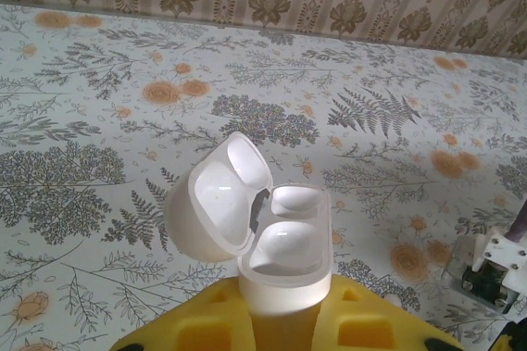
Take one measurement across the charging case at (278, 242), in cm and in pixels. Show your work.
True span ≈ 3.9 cm
Endpoints: (192, 169), (329, 285)
Span in the image = sqrt((329 - 192)^2 + (285 - 169)^2) = 180 px
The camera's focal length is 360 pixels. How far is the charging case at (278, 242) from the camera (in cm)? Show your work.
Depth = focal length * true span / span in the image = 360 * 3.9 / 180 = 7.8 cm
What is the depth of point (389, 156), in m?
0.449
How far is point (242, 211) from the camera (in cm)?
9.1
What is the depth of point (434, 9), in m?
0.648
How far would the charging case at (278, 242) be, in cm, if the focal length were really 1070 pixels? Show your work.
Depth = focal length * true span / span in the image = 1070 * 3.9 / 180 = 23.2 cm
